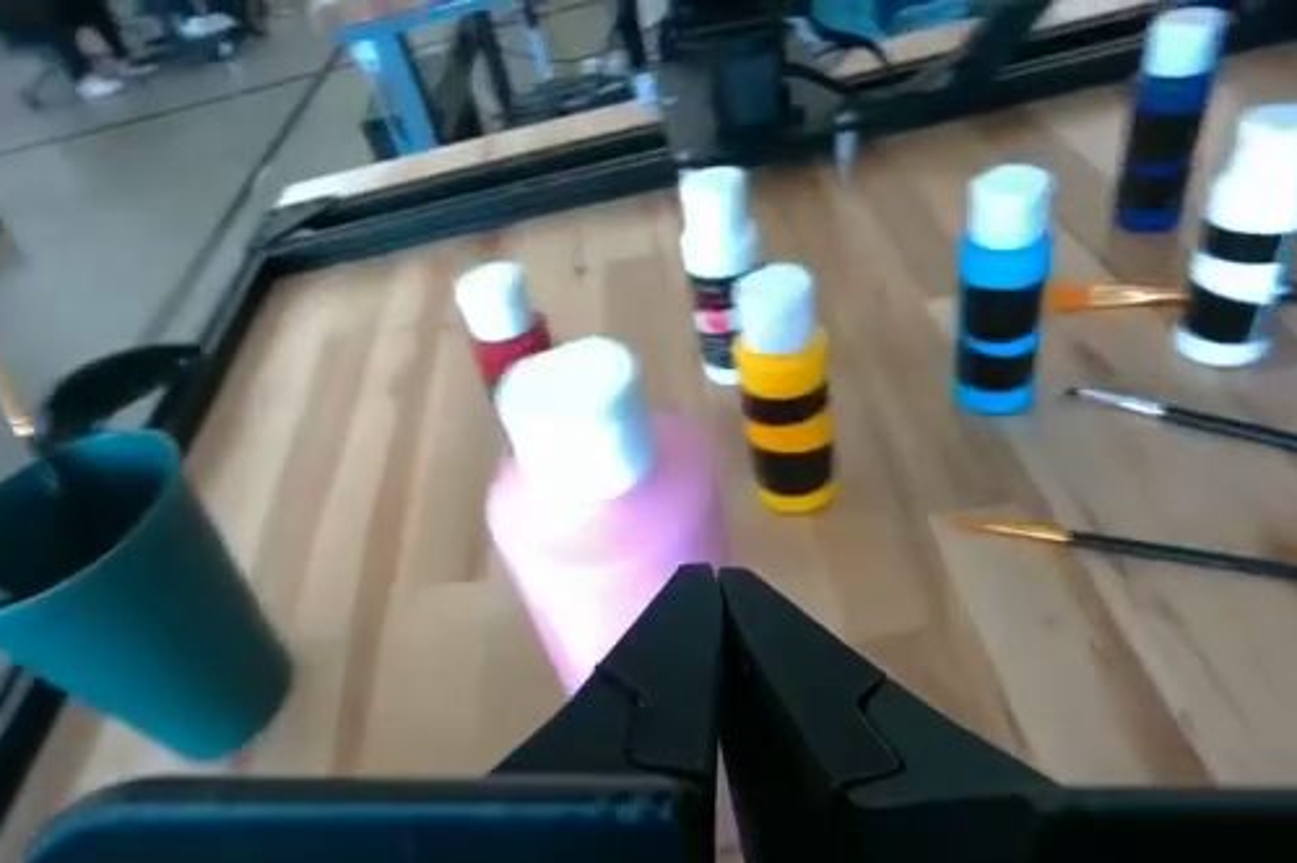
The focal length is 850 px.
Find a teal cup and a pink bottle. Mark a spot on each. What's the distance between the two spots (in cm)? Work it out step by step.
Teal cup: at (131, 622), depth ≈ 25.7 cm
Pink bottle: at (604, 515), depth ≈ 16.3 cm
Offset in the image plane ≈ 15.5 cm
Depth offset = 25.7 − 16.3 = 9.4 cm
Distance = √(offset in the image plane² + depth offset²) = √(15.5² + 9.4²) = 18.1 cm
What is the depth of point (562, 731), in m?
0.064
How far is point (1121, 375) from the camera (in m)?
0.360
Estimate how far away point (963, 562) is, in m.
0.307
